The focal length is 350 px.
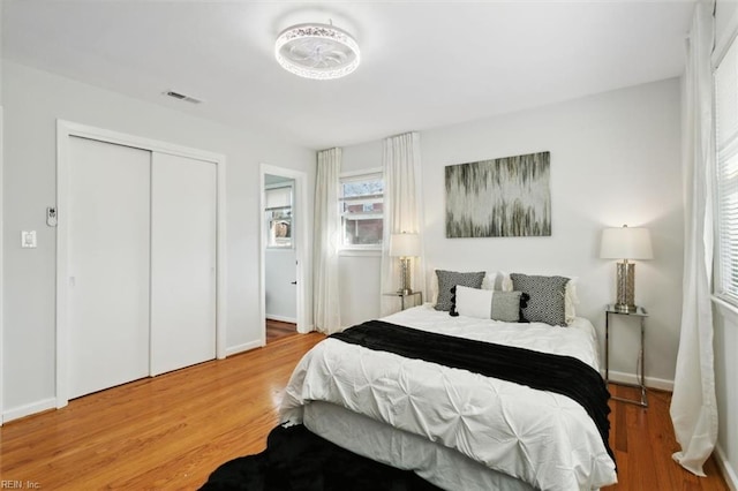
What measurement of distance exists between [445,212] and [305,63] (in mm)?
2302

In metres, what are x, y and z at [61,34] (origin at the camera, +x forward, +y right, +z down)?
(2.26, -2.00, -1.38)

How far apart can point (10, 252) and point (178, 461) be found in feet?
6.57

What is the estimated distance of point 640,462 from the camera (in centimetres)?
203

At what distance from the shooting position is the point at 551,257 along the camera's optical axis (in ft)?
11.1

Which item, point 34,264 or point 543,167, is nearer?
point 34,264

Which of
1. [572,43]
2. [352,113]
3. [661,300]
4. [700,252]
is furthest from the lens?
[352,113]

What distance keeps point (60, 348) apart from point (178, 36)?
2573 millimetres

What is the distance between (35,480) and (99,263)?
5.60 feet

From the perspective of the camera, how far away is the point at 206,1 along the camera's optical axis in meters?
1.96

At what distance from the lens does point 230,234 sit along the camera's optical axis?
4.02 metres

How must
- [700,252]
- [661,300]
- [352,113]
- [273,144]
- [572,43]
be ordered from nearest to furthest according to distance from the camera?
1. [700,252]
2. [572,43]
3. [661,300]
4. [352,113]
5. [273,144]

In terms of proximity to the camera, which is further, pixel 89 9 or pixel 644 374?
pixel 644 374

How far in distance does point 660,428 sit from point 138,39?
14.5 feet

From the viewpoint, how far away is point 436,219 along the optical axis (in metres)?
4.12

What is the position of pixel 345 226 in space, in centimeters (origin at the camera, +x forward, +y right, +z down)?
(501, -34, -27)

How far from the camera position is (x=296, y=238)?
4996mm

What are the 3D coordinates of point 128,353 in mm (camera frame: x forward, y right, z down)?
(3244, -2251, 1009)

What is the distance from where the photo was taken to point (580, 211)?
3271mm

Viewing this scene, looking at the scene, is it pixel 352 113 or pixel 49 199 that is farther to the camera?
pixel 352 113

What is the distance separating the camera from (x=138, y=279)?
3324 millimetres

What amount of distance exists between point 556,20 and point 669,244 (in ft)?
6.83

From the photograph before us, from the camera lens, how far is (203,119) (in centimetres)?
376
